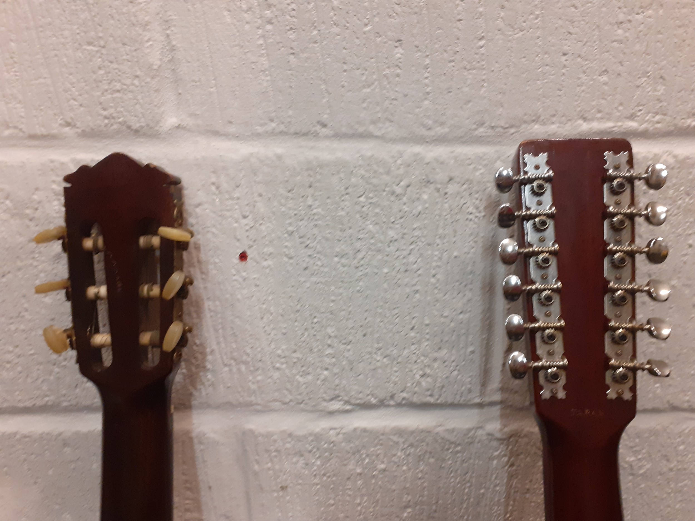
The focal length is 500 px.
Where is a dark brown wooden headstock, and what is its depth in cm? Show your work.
Position in the image: (128, 268)
Edge pixels: (120, 153), (126, 393)
Apparent size = √((126 − 120)² + (393 − 153)²) = 240 px
Physical size ≈ 16.9 cm
Depth = focal length × physical size ÷ apparent size = 500 × 16.9 ÷ 240 = 35.2 cm
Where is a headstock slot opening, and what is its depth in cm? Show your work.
Position in the image: (150, 303)
Edge pixels: (149, 218), (151, 367)
Apparent size = √((151 − 149)² + (367 − 218)²) = 149 px
Physical size ≈ 10.9 cm
Depth = focal length × physical size ÷ apparent size = 500 × 10.9 ÷ 149 = 36.6 cm
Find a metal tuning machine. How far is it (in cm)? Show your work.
Position in the image: (626, 271)
Edge pixels: (628, 153), (628, 399)
Apparent size = 399 − 153 = 246 px
Physical size ≈ 17.0 cm
Depth = focal length × physical size ÷ apparent size = 500 × 17.0 ÷ 246 = 34.6 cm
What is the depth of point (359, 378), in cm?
41.6
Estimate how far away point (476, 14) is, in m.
0.392
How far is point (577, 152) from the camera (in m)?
0.343
